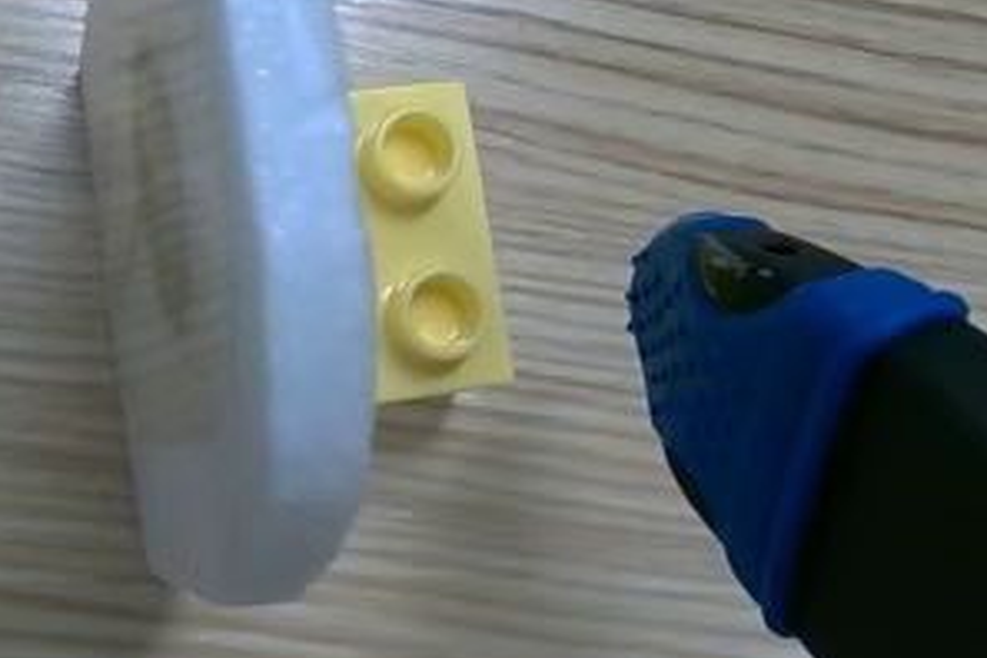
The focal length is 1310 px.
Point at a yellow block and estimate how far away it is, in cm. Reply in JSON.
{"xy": [433, 270], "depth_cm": 13.9}
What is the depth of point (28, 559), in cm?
14.6
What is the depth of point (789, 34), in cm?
17.8
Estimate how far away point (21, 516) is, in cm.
14.7
